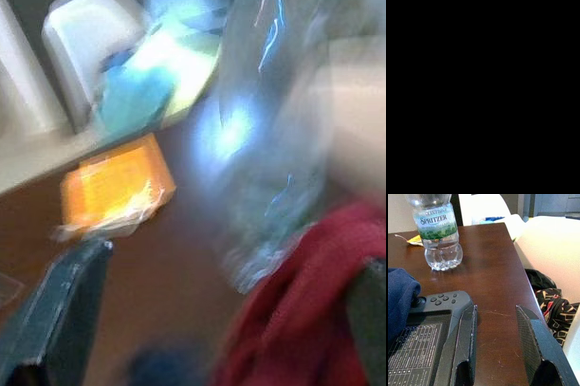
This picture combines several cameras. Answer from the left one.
Query: Could you estimate how far the orange packet at x=115, y=177 is from the camera?
(A) 91.6 cm
(B) 56.4 cm
(C) 34.7 cm
Result: B
Query: Which is closest to the camera between the spot at pixel x=11, y=322 and the spot at pixel x=123, y=104?
(A) the spot at pixel x=11, y=322
(B) the spot at pixel x=123, y=104
Result: A
Query: Of the spot at pixel x=86, y=76 and the spot at pixel x=81, y=222, which one is farther from the camera?
(A) the spot at pixel x=81, y=222
(B) the spot at pixel x=86, y=76
Result: B
